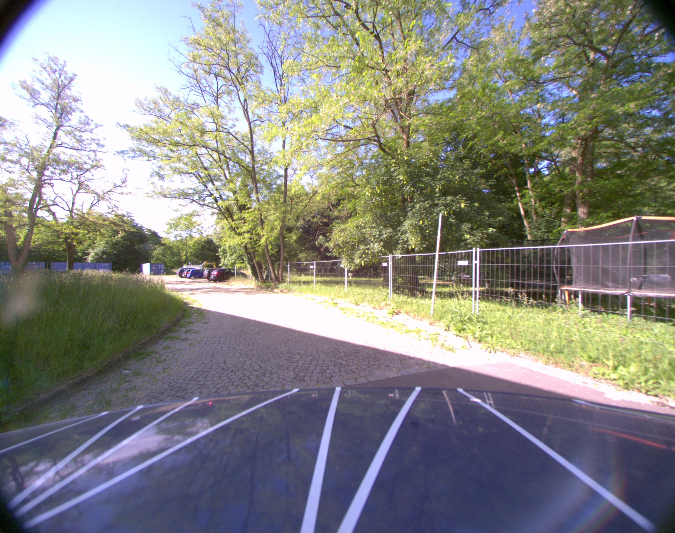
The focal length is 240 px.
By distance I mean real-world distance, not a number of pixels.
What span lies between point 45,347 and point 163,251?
73.2m

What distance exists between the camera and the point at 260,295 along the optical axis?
1479 cm

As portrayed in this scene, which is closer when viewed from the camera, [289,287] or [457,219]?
[457,219]

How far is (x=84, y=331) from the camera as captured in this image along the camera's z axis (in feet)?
14.2

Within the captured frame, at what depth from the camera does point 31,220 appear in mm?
16635

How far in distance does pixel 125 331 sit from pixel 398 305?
7.38 metres

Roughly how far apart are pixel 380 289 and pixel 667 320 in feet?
37.4

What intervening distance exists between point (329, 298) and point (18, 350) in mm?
9320

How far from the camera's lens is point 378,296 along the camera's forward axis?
11.2 m

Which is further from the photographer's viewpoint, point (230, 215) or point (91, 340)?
point (230, 215)

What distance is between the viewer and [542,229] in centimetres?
1465

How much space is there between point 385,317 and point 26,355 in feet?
24.6

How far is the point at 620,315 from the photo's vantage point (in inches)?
253

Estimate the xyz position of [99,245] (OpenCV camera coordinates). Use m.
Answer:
(-55.00, -5.37, 54.46)

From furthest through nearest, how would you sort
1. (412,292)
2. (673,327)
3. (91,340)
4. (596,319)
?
(412,292), (596,319), (673,327), (91,340)

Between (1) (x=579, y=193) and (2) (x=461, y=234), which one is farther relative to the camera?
(1) (x=579, y=193)

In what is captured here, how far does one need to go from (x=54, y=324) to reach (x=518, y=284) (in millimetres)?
15043

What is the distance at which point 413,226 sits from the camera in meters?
7.45

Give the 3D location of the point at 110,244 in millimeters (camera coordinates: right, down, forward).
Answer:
(-51807, -5656, 53854)

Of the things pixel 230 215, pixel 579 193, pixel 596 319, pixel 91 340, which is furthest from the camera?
pixel 230 215

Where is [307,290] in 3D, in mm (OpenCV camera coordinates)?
(-1963, 1332, 14659)

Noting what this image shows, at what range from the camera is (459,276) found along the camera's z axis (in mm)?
8696

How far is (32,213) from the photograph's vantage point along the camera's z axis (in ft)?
54.5
